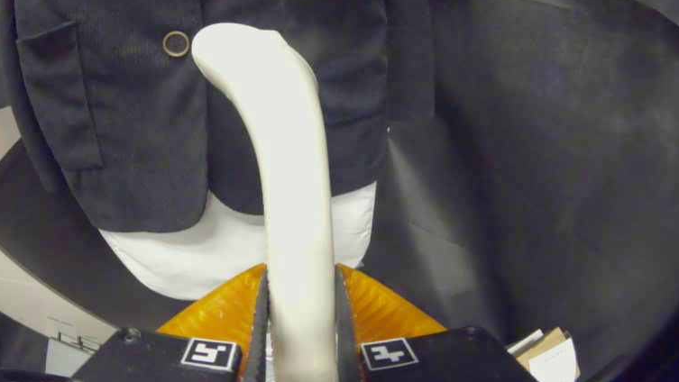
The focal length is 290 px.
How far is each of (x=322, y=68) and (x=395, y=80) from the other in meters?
0.097

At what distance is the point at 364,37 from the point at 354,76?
0.040 m

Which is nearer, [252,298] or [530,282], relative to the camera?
[252,298]

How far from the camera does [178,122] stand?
18.9 centimetres

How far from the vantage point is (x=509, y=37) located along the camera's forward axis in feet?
1.097

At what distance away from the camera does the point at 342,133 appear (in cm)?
24.7

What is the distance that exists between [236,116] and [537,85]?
432 millimetres

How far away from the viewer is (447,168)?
2.035ft

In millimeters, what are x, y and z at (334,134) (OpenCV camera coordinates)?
(-4, -55, 244)

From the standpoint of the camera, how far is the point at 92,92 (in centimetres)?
14.8

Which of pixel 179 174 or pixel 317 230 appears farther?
pixel 179 174

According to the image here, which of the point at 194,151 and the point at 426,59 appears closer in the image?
the point at 194,151

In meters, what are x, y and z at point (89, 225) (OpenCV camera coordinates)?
(-0.281, 0.061, 0.239)

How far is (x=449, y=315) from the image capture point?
719mm

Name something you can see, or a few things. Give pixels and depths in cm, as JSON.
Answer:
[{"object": "dark jacket", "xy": [137, 87], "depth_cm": 16.4}, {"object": "garment steamer", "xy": [286, 183], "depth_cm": 12.6}, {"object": "white shirt", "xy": [227, 255], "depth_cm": 27.7}]

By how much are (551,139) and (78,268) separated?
0.667m

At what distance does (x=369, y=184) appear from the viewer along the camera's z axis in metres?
0.294

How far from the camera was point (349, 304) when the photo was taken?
0.108 m
